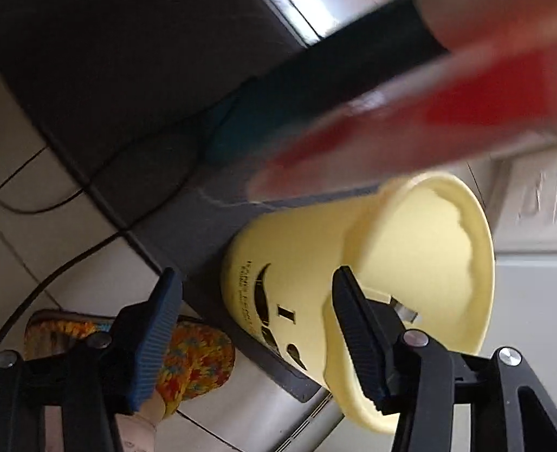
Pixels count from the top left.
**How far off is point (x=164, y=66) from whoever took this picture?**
Around 0.369 m.

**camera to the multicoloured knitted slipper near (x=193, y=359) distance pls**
Looks like 0.345 m.

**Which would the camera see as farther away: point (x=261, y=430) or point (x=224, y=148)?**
Point (x=261, y=430) is deeper.

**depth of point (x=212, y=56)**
Around 0.401 m.

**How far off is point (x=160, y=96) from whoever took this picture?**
Somewhere near 0.368 m.

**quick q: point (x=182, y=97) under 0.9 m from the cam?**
yes

